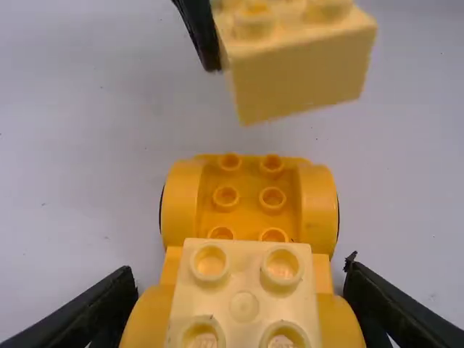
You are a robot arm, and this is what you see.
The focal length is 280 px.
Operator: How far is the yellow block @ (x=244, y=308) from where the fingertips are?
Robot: 35 millimeters
